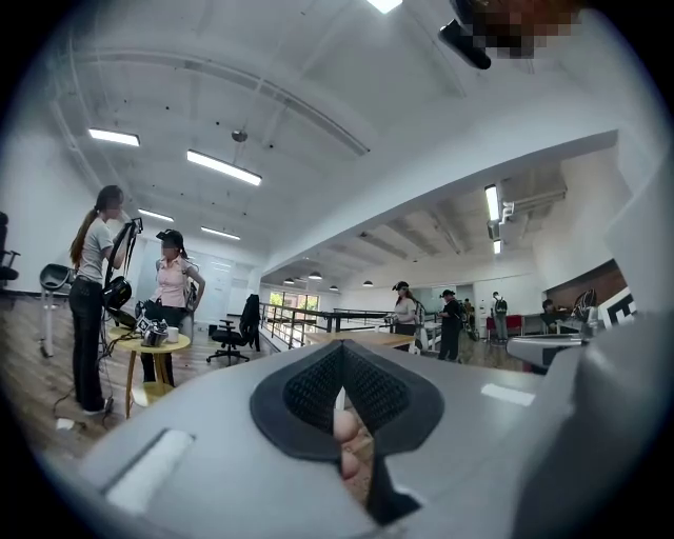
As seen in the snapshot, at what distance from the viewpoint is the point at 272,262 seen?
13.75 m

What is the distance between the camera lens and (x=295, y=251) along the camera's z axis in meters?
9.79

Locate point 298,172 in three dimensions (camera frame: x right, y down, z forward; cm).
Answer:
(-248.7, -521.9, 807.9)

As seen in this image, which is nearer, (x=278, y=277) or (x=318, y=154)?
(x=318, y=154)

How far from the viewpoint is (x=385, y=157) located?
5095 millimetres

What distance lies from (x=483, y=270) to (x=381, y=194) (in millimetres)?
14817

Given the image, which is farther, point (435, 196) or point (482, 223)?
point (482, 223)

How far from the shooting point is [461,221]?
977.3 cm

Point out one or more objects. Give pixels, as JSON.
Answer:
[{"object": "round yellow table", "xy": [180, 340]}]

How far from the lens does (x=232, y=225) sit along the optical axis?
13836 millimetres

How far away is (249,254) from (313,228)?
432.70 inches

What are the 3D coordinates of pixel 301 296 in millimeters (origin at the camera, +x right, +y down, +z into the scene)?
(-4579, 3605, 17295)

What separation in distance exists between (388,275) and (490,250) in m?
11.52

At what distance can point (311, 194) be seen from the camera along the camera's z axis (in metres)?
9.73

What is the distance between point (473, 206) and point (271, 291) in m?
19.42

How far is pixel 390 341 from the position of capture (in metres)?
4.57

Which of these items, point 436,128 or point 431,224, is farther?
point 431,224

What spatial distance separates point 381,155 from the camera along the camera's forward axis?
17.340 ft
